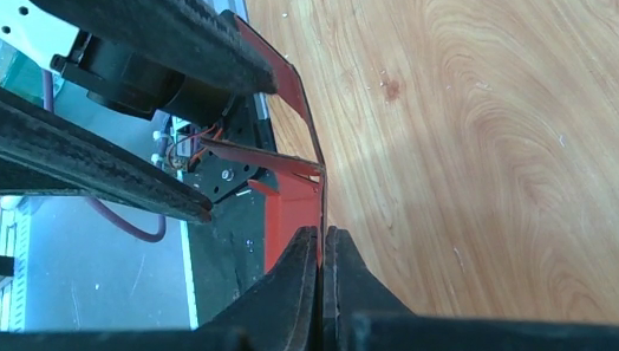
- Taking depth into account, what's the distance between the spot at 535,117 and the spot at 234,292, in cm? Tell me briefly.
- It comes to 26.3cm.
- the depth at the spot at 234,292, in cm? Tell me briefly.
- It's about 41.5cm away.
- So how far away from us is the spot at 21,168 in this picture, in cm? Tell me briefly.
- It's roughly 11.4cm from the lens.
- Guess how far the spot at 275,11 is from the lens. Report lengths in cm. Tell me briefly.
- It's about 48.5cm away.
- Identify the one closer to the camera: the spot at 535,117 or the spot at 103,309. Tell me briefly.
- The spot at 535,117 is closer.
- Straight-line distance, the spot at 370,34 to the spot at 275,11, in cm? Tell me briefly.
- Looks like 12.8cm.
